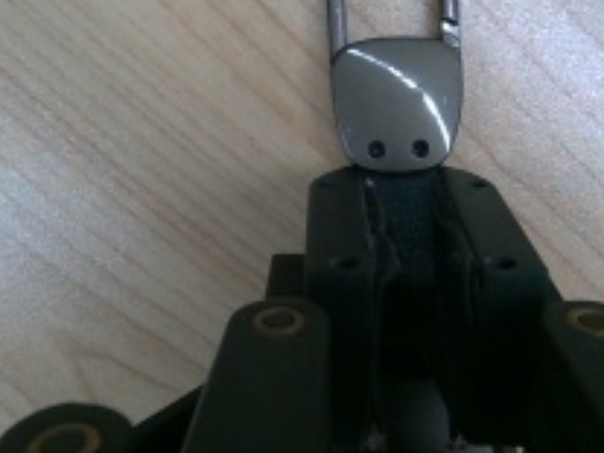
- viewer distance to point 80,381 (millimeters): 119
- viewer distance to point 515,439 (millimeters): 79
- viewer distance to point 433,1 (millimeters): 103
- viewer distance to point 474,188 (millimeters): 84
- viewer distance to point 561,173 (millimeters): 107
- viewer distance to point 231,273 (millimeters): 113
